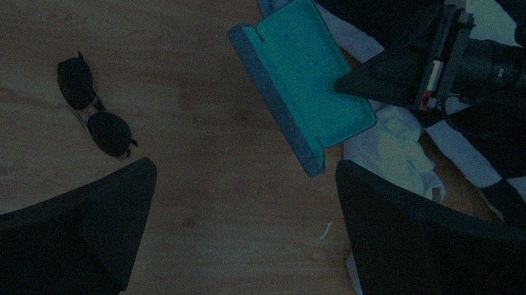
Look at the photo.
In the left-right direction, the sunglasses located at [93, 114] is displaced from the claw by 18.9 centimeters to the left.
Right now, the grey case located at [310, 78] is 21.8 centimeters from the gripper tips.
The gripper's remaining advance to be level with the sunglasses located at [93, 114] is 16.7 centimeters.
